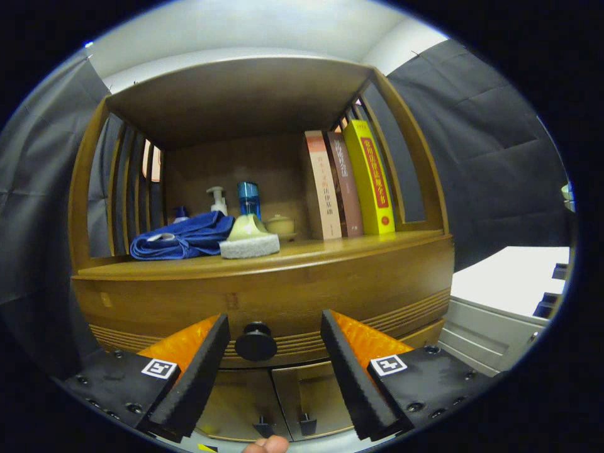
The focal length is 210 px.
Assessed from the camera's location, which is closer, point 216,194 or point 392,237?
point 392,237

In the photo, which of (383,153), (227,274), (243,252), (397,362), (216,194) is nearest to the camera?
(397,362)

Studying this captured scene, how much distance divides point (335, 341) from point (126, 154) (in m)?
0.569

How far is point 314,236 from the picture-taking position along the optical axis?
1.895 ft

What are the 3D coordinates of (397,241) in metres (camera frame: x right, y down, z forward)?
(0.139, 0.024, 0.276)

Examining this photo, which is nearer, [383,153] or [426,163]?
[426,163]

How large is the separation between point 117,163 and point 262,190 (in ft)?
1.421

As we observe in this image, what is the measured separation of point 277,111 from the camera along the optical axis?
49.2 cm

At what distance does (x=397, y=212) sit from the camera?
1.325 feet

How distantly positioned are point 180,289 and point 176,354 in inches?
6.48

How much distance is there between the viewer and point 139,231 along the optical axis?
0.391 meters

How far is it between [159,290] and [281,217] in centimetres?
38.4

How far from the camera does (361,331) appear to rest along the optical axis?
11.3 centimetres

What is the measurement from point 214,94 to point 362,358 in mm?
556

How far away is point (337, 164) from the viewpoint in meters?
0.463

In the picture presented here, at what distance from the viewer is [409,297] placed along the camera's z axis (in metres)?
0.259

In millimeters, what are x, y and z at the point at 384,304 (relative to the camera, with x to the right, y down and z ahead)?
(119, 121, 253)

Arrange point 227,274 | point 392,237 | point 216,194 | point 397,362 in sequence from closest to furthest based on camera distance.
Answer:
point 397,362 → point 227,274 → point 392,237 → point 216,194

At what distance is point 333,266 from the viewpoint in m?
0.246

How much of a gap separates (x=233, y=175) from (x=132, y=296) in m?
0.512

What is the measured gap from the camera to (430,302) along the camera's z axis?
250 mm

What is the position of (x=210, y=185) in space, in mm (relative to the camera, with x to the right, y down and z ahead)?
(-286, -154, 596)

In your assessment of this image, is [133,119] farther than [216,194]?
No
